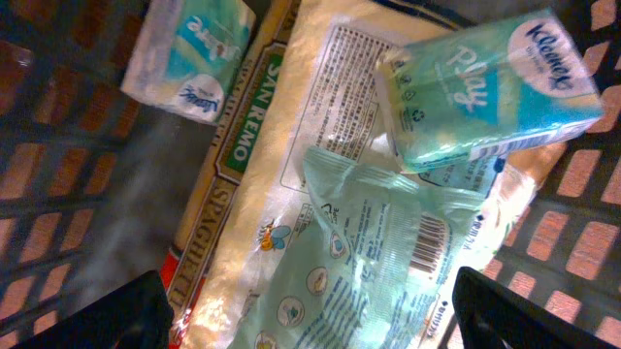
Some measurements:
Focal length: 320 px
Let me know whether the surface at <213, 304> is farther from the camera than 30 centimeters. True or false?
false
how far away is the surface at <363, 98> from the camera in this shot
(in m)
0.161 meters
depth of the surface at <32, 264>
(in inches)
6.3 inches
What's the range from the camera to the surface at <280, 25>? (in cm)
17.6 centimeters
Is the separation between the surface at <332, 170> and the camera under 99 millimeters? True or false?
false
